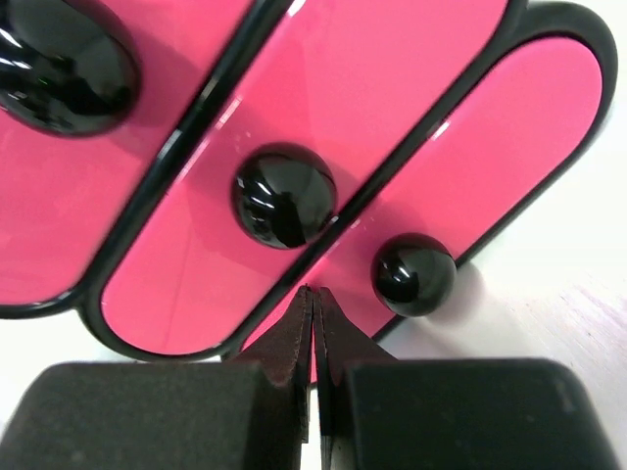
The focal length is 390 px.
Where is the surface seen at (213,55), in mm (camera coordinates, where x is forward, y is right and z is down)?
(98, -28, -47)

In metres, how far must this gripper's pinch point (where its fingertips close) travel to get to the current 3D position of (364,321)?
0.034

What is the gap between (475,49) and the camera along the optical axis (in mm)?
112

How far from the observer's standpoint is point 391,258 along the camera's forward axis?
0.138 meters

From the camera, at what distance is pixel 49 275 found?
0.123m

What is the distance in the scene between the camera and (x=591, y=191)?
0.138 meters

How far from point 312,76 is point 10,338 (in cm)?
52.3

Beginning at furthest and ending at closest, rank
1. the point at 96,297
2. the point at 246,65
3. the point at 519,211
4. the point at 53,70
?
the point at 519,211, the point at 96,297, the point at 246,65, the point at 53,70

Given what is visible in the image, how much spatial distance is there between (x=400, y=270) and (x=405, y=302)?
0.038ft

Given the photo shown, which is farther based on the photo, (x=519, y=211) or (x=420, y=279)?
(x=519, y=211)

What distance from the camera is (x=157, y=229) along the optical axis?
0.398 ft

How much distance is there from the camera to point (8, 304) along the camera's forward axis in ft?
0.412

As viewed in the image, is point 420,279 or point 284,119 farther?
point 420,279

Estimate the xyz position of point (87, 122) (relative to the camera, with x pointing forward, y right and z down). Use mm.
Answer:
(82, -50, -25)

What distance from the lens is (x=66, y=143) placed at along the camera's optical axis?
0.102m

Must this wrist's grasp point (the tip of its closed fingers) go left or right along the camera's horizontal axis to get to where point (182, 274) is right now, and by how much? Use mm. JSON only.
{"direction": "left", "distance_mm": 45}

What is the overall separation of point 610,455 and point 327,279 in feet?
0.403

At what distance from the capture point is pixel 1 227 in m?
0.111

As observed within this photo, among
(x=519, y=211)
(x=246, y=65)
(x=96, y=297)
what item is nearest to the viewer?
(x=246, y=65)

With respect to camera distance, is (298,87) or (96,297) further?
(96,297)

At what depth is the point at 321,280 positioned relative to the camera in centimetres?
15.1

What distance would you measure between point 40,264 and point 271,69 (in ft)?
0.309

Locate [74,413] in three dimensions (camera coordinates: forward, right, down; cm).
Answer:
(3.1, -2.0, 1.4)

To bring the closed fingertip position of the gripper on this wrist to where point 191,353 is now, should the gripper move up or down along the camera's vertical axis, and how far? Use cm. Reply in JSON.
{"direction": "down", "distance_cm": 2.5}

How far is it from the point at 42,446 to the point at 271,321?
13.1 centimetres

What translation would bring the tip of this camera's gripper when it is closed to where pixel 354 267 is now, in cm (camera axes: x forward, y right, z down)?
(0.2, 1.6, -1.1)
